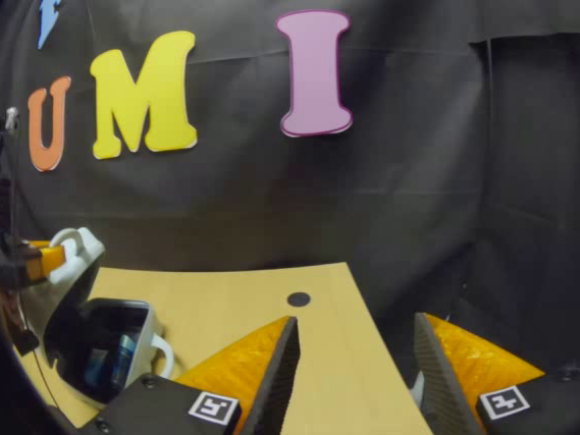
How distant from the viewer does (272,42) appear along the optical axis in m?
0.682

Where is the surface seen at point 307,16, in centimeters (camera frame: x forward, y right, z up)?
(65.4, 2.0, 52.8)

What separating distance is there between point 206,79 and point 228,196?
1.043 ft

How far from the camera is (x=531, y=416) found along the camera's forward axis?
0.051 meters

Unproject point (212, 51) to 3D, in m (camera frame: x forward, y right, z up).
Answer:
(0.686, -0.197, 0.433)

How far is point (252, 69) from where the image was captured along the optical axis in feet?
2.308

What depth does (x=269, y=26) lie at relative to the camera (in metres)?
0.666

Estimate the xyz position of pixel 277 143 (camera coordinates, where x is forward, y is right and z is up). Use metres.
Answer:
(0.762, -0.031, 0.195)

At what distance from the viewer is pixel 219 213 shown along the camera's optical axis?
32.11 inches

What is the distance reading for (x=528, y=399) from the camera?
2.25 inches

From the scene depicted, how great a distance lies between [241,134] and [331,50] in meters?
0.308

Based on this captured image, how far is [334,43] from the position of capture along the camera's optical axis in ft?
2.226

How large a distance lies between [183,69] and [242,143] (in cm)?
25.1

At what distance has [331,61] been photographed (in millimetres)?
695

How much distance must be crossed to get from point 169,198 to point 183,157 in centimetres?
11.9

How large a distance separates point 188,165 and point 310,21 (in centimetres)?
48.0

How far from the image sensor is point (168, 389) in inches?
3.20
